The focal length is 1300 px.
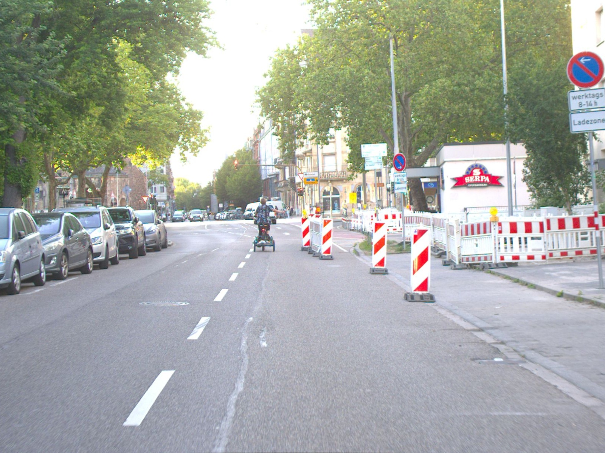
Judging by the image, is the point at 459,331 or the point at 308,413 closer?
the point at 308,413

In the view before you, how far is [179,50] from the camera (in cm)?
4547

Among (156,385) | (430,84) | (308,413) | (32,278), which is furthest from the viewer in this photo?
(430,84)

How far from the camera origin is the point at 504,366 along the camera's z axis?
12565 mm

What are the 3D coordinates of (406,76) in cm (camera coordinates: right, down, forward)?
(607, -869, 7542)

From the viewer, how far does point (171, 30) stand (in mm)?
45487

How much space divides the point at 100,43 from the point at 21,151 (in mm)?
5147

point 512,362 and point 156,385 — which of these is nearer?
point 156,385

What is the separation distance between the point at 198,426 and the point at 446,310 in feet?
34.5

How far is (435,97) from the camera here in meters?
71.7

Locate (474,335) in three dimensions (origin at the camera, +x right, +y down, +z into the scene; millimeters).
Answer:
(2027, 1280, 15266)

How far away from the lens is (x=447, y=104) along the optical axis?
239ft

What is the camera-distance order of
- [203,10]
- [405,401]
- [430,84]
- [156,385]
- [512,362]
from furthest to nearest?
[430,84]
[203,10]
[512,362]
[156,385]
[405,401]

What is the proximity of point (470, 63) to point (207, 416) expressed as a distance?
223 feet

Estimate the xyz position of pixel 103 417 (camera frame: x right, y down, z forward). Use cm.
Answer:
(-141, 135, 920)

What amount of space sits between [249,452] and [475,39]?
68.1 meters

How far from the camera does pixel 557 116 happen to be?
42.3 m

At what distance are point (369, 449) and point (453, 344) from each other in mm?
6489

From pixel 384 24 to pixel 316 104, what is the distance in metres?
6.30

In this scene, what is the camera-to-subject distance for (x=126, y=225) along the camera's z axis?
1449 inches

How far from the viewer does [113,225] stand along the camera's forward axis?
112ft

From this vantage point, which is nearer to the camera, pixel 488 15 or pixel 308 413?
pixel 308 413

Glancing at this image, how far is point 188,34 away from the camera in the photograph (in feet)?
149
